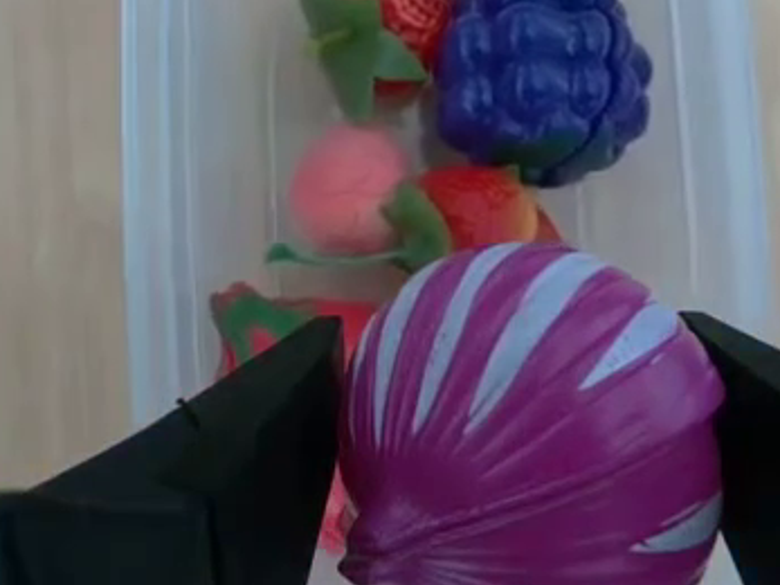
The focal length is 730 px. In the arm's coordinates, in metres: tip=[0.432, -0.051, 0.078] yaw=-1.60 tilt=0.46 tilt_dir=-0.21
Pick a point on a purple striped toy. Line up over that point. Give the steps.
Purple striped toy: pixel (529, 417)
Going straight down, the gripper lands at: (507, 346)
Offset right in the image: about -0.004 m
Offset up in the image: about -0.005 m
Image right, in the arm's axes = (cos(yaw), sin(yaw)) = (cos(-1.60), sin(-1.60)) = (-0.029, -1.000)
Image up, in the arm's axes = (-sin(yaw), cos(yaw)) = (1.000, -0.029)
Move = offset right * image right + offset up * image up = -0.004 * (-0.029, -1.000) + (-0.005) * (1.000, -0.029) = (-0.005, 0.004) m
Goal = tip + move = (0.432, -0.051) + (-0.005, 0.004) = (0.427, -0.047) m
Length of the move = sqrt((-0.005)^2 + 0.004^2) = 0.006 m
Lined up already (within 0.02 m)? 0.006 < 0.02, so yes
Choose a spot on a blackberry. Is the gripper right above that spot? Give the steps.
Blackberry: pixel (540, 50)
Going straight down, the gripper lands at: (507, 346)
Offset right in the image: about 0.013 m
Offset up in the image: about 0.057 m
Image right, in the arm's axes = (cos(yaw), sin(yaw)) = (cos(-1.60), sin(-1.60)) = (-0.029, -1.000)
Image up, in the arm's axes = (-sin(yaw), cos(yaw)) = (1.000, -0.029)
Move = offset right * image right + offset up * image up = 0.013 * (-0.029, -1.000) + 0.057 * (1.000, -0.029) = (0.057, -0.015) m
Goal = tip + move = (0.432, -0.051) + (0.057, -0.015) = (0.489, -0.066) m
Length of the move = sqrt(0.057^2 + (-0.015)^2) = 0.059 m
Lined up (within 0.02 m)? 0.059 >= 0.02, so no
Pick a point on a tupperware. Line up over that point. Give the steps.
Tupperware: pixel (156, 79)
Going straight down, the gripper lands at: (507, 346)
Offset right in the image: about -0.076 m
Offset up in the image: about 0.061 m
Image right, in the arm's axes = (cos(yaw), sin(yaw)) = (cos(-1.60), sin(-1.60)) = (-0.029, -1.000)
Image up, in the arm's axes = (-sin(yaw), cos(yaw)) = (1.000, -0.029)
Move = offset right * image right + offset up * image up = -0.076 * (-0.029, -1.000) + 0.061 * (1.000, -0.029) = (0.063, 0.074) m
Goal = tip + move = (0.432, -0.051) + (0.063, 0.074) = (0.495, 0.023) m
Length of the move = sqrt(0.063^2 + 0.074^2) = 0.097 m
Lined up already (within 0.02 m)? 0.097 >= 0.02, so no
